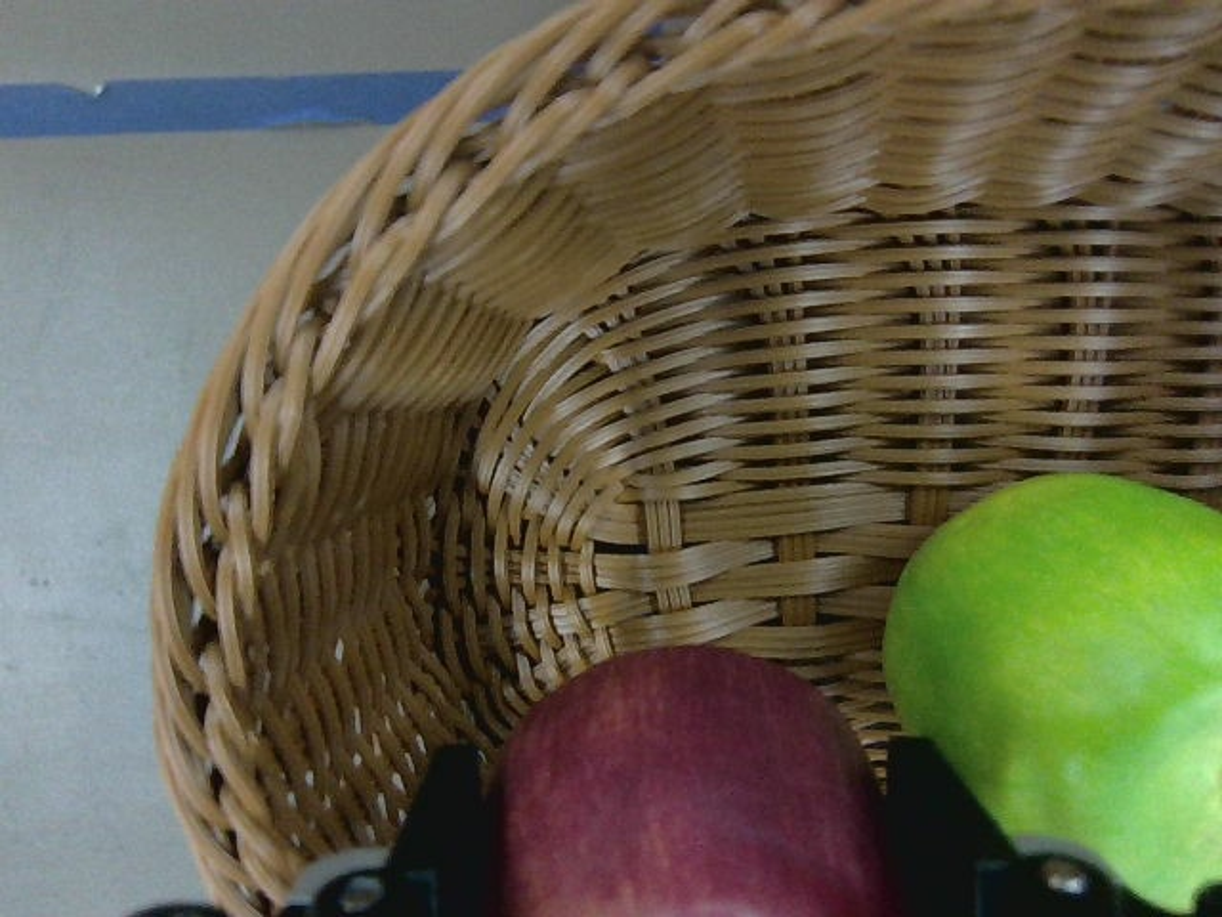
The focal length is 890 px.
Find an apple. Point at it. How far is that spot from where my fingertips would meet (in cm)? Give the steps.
Where the fingertips would meet: pixel (680, 778), depth: about 16.0 cm
Apple: pixel (690, 778), depth: about 13.3 cm
Ahead = object depth - fingertip depth = 13.3 - 16.0 = -2.7 cm
Right of the fingertips: about -0.1 cm
Down from the fingertips: about -1.0 cm
Distance = sqrt(ahead^2 + right^2 + down^2) = sqrt((-2.7)^2 + (-0.1)^2 + (-1.0)^2) = 2.9 cm
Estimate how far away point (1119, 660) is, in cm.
14.9
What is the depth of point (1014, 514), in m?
0.175
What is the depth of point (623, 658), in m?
0.166
